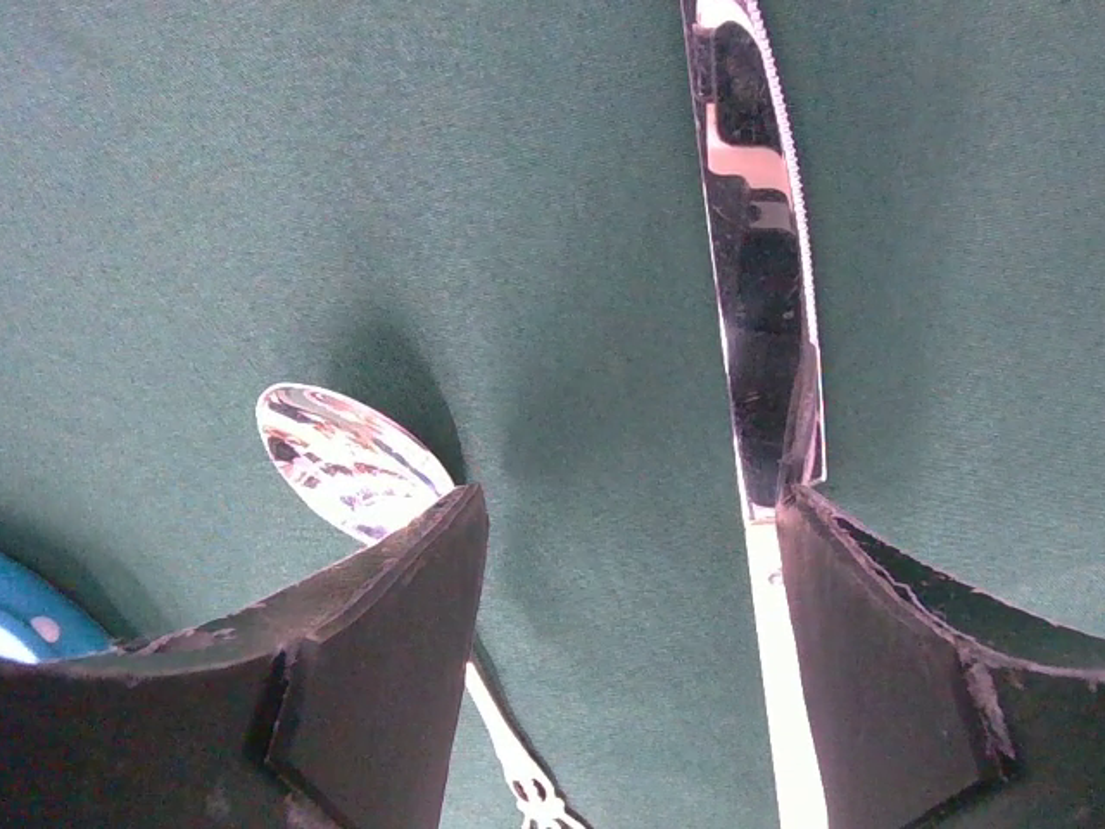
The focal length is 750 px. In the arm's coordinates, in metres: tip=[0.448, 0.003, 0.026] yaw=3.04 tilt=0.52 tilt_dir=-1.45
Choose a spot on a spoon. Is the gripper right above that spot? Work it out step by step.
Spoon: pixel (349, 458)
Spot straight below the gripper: (637, 476)
Offset right in the image: about -0.054 m
Offset up in the image: about 0.010 m
Image right, in the arm's axes = (cos(yaw), sin(yaw)) = (cos(3.04), sin(3.04)) = (-0.995, 0.101)
Image up, in the arm's axes = (-sin(yaw), cos(yaw)) = (-0.101, -0.995)
Move = offset right * image right + offset up * image up = -0.054 * (-0.995, 0.101) + 0.010 * (-0.101, -0.995) = (0.053, -0.015) m
Goal = tip + move = (0.448, 0.003) + (0.053, -0.015) = (0.501, -0.012) m
Length of the move = sqrt(0.053^2 + (-0.015)^2) = 0.055 m
Lined up (within 0.02 m)? 0.055 >= 0.02, so no
